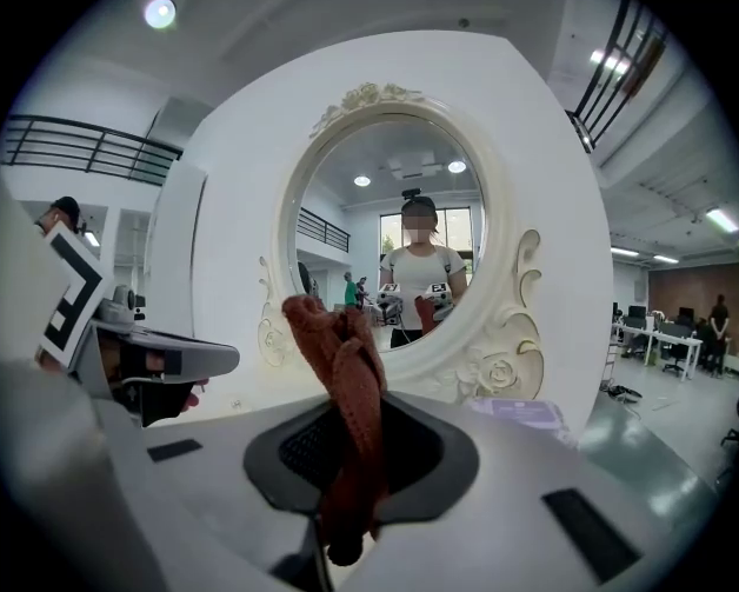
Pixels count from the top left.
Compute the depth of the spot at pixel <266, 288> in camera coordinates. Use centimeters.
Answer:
43.1 cm
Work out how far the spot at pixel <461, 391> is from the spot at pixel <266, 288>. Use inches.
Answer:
19.5 in
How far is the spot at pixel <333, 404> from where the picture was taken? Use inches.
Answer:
3.2 in
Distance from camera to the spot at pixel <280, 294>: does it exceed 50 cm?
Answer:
no
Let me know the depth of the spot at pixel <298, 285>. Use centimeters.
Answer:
43.5 cm
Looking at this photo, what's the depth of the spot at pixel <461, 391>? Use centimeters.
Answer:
25.9 cm
